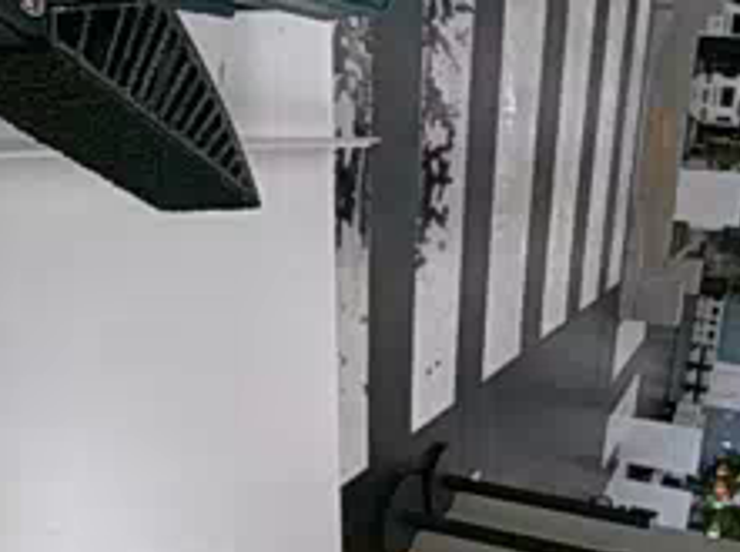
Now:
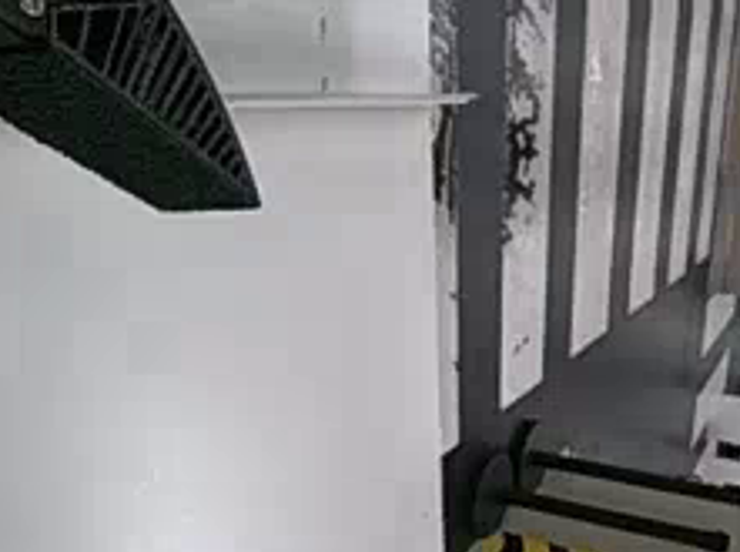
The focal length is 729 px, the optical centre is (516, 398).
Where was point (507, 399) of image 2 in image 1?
[418, 423]
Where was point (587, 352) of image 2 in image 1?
[499, 377]
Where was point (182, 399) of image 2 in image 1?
[66, 440]
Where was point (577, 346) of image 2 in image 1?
[489, 370]
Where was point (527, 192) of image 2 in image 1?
[440, 218]
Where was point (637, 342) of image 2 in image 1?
[549, 367]
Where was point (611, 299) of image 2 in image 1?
[523, 324]
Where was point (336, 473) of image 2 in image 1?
[231, 509]
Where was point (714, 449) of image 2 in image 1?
[624, 472]
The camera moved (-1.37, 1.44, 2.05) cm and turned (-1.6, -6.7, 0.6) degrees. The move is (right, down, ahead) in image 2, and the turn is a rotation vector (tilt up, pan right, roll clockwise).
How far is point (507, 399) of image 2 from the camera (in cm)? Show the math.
Match in image 1: (418, 423)
Lens distortion: small
Corrected for the turn = (418, 423) rotated by (1.6, 6.7, -0.6) degrees = (504, 403)
Parallax in y = 403 - 399 = 4 px, too small to triangulate
Estimated depth: about 277.9 cm
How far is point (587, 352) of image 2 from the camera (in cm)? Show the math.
Match in image 1: (499, 377)
Lens distortion: small
Corrected for the turn = (499, 377) rotated by (1.6, 6.7, -0.6) degrees = (584, 356)
Parallax in y = 356 - 352 = 4 px, too small to triangulate
Estimated depth: about 358.2 cm
